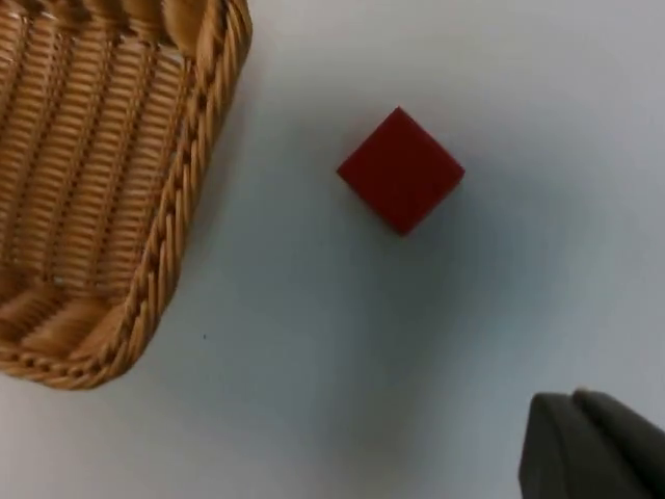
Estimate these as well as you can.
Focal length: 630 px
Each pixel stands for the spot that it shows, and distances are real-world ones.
the spot at (227, 313) distance from the spot at (477, 344) - 15.7 centimeters.
line length the spot at (384, 300) to the spot at (380, 320) - 1.2 centimeters.
true distance the spot at (581, 367) to the spot at (362, 451) - 13.8 centimeters.
depth at the spot at (384, 300) - 38.7 centimeters.
the spot at (443, 257) z-depth - 38.2 centimeters.
